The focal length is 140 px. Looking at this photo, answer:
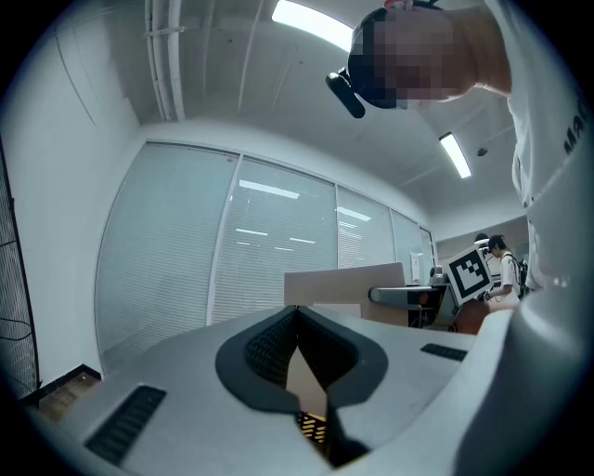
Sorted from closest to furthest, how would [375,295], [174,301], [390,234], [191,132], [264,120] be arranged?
[375,295] < [174,301] < [191,132] < [264,120] < [390,234]

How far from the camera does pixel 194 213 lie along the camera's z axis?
0.97 meters

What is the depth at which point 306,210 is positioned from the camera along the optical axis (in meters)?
1.38

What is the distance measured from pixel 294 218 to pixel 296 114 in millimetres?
1714

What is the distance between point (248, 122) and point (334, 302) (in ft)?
6.56

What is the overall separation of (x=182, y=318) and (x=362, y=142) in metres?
3.45

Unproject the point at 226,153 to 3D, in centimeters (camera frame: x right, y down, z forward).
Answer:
(-69.5, -82.7, 118.4)

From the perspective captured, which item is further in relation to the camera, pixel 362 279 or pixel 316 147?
pixel 316 147

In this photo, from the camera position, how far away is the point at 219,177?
1.11m

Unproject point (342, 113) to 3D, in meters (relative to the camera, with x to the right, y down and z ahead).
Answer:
(0.713, -1.962, 1.744)

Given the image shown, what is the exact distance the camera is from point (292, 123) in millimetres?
1637

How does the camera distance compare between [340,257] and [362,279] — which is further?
[340,257]

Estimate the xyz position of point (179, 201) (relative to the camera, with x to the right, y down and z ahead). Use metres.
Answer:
(-0.965, -0.295, 0.934)

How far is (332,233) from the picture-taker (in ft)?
4.71

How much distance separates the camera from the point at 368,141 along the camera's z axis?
215.5 cm

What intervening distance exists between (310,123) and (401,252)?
2.47m

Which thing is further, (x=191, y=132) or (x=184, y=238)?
(x=191, y=132)

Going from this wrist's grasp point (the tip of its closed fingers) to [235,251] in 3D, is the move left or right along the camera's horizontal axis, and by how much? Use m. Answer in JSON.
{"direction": "left", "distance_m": 0.486}

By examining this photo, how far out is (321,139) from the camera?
5.819ft

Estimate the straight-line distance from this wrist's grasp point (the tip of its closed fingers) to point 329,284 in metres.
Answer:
0.14

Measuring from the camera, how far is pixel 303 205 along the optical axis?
1.37 m

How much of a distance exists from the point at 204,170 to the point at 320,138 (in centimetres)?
160.1

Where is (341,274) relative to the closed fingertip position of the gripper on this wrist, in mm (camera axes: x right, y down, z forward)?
(68, 12, 122)

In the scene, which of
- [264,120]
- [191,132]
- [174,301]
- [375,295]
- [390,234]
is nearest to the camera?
[375,295]

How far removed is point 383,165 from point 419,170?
3.656 feet

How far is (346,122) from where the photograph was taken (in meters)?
1.87

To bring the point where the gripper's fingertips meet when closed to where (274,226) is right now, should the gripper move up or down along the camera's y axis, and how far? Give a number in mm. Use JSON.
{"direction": "up", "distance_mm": 148}
